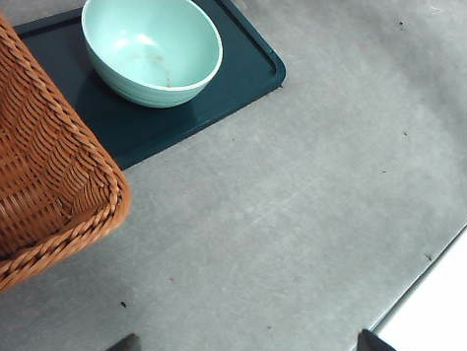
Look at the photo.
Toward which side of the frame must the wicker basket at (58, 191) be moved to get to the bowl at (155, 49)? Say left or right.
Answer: right
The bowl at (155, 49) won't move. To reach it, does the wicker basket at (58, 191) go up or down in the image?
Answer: up
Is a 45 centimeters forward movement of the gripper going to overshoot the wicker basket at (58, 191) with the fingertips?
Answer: yes
